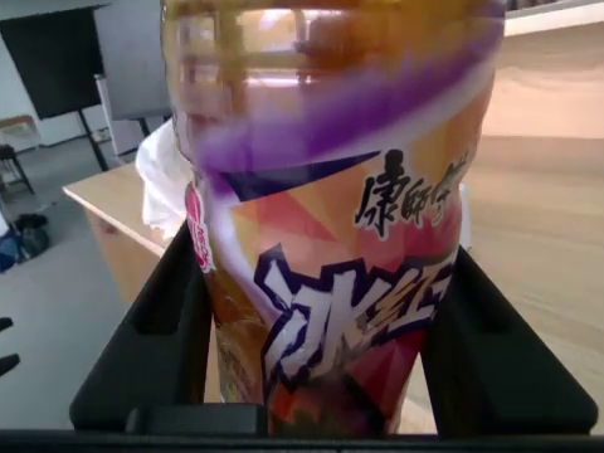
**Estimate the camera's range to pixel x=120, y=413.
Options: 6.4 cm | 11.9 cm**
6.4 cm

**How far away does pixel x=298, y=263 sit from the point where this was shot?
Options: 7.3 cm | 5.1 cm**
7.3 cm

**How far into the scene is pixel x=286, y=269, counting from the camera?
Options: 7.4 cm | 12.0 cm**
7.4 cm

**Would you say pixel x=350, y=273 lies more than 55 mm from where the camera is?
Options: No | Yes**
Yes

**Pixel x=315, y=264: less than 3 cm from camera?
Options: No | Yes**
No

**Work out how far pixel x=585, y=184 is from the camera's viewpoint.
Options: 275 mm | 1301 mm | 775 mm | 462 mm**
462 mm

